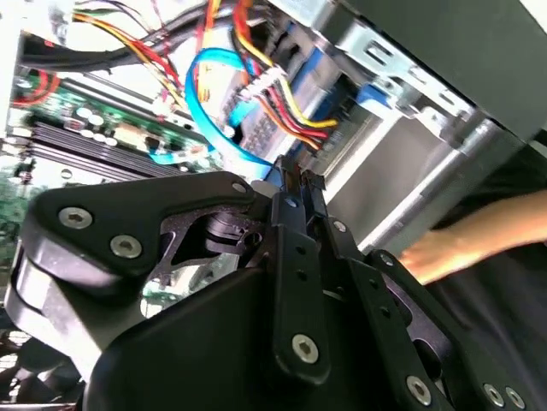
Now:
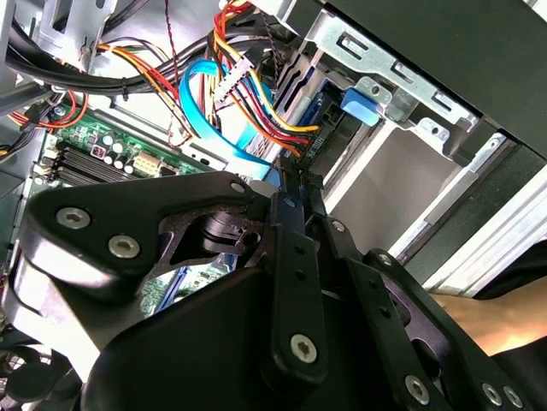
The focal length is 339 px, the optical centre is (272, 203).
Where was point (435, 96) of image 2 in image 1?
[442, 92]
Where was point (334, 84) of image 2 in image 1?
[350, 78]
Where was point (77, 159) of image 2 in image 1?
[51, 134]
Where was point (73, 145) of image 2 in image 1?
[44, 119]
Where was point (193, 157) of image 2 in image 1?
[176, 122]
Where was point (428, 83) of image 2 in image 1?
[439, 82]
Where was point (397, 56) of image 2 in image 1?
[416, 60]
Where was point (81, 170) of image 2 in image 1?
[57, 145]
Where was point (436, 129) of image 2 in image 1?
[435, 116]
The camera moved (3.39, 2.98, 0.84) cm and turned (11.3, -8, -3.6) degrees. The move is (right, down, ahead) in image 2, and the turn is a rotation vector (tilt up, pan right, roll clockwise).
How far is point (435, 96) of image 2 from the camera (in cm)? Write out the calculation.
Match in image 1: (442, 92)
Lens distortion: small
Without the rotation = (442, 92) rotated by (-11.3, 8, 3.6) degrees = (502, 169)
Disparity in y = 169 - 96 = 73 px
Pixels from centre = 169 - 203 = -34 px
Depth = (focal length × move down - pixels from centre × move ahead) / disparity = (339 × 2.98 - (-34) × 0.84) / 73 = (1010.22 - (-28.56)) / 73 = 1038.78 / 73 = 14.2 cm
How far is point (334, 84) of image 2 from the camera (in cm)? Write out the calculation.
Match in image 1: (350, 78)
Lens distortion: small
Without the rotation = (350, 78) rotated by (-11.3, 8, 3.6) degrees = (402, 152)
Disparity in x = 402 - 334 = 68 px
Pixels from centre = 402 - 272 = 130 px
Depth = (focal length × move right - pixels from centre × move ahead) / disparity = (339 × 3.39 - 130 × 0.84) / 68 = (1149.21 - 109.2) / 68 = 1040.01 / 68 = 15.3 cm
